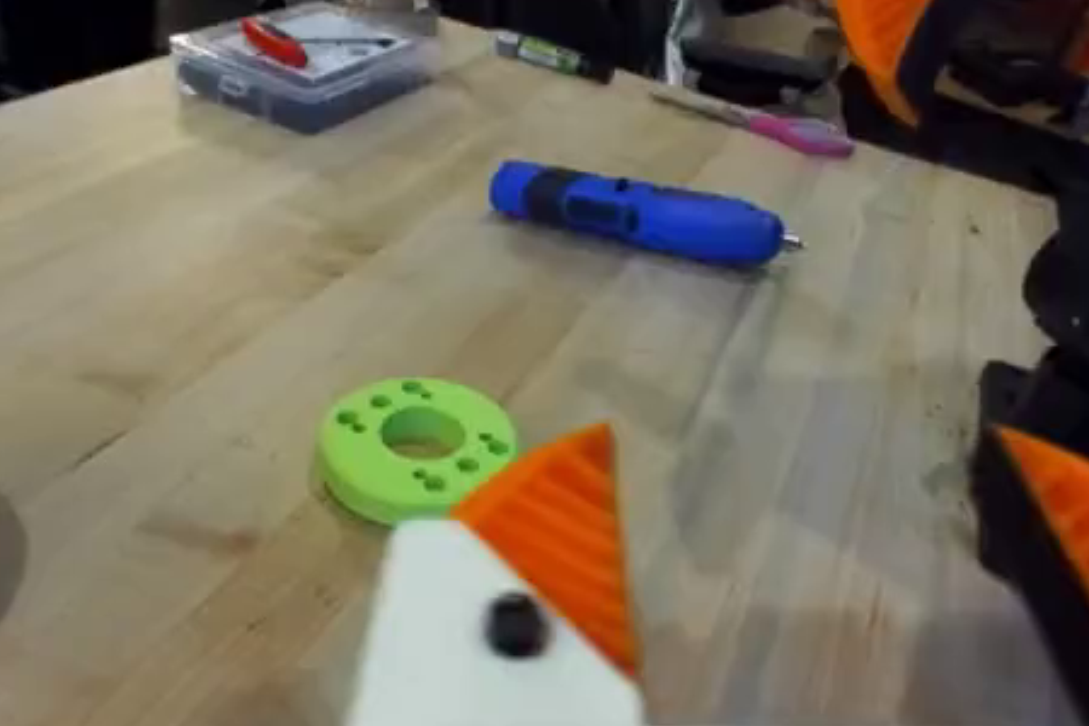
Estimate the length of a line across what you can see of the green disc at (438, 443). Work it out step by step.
Actual size ≈ 8.7 cm
Edge pixels: (319, 463), (513, 432)
Size in the image = √((513 − 319)² + (463 − 432)²) = 196 px
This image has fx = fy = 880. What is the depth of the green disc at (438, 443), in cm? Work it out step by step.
Distance from the camera = focal length × actual size / size in the image = 880 × 8.7 / 196 = 39.1 cm
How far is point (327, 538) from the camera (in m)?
0.37
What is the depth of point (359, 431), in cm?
40.0
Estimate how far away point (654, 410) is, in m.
0.48
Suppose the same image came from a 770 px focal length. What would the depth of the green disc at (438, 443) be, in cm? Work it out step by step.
Distance from the camera = focal length × actual size / size in the image = 770 × 8.7 / 196 = 34.2 cm
